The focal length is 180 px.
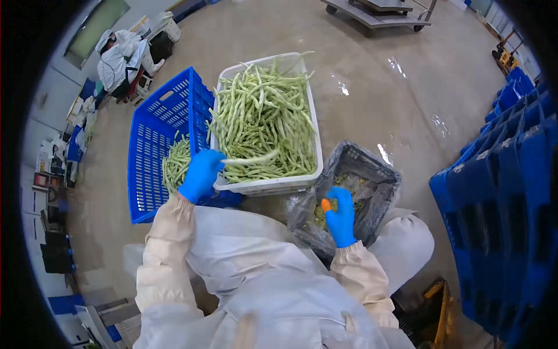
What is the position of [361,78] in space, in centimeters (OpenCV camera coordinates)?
(39.9, -61.8, 84.0)

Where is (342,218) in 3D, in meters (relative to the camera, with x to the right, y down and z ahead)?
(0.112, 0.074, 0.390)

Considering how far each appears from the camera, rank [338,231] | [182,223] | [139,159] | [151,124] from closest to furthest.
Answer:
[182,223], [338,231], [139,159], [151,124]

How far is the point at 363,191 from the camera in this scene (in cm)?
75.8

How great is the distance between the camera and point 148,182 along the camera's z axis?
66.8 centimetres

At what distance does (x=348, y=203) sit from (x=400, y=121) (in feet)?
2.22

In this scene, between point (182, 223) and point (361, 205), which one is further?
point (361, 205)

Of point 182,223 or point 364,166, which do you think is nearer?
point 182,223

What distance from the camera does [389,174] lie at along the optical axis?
583 millimetres

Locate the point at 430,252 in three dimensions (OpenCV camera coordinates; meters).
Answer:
(0.329, 0.159, 0.313)

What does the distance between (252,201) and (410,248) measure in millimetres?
673

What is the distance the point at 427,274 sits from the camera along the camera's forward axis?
2.219 feet

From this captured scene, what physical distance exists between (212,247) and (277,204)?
16.73 inches

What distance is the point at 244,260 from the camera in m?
0.44

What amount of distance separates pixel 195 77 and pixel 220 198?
1.843ft

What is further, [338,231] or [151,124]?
[151,124]

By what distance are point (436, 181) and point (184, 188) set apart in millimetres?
920

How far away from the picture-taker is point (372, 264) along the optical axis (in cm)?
33.5

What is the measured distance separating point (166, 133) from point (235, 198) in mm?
665

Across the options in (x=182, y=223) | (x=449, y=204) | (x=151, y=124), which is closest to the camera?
(x=182, y=223)

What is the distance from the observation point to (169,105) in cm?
71.7

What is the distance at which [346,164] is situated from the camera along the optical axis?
743 mm

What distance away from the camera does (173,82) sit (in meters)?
0.60
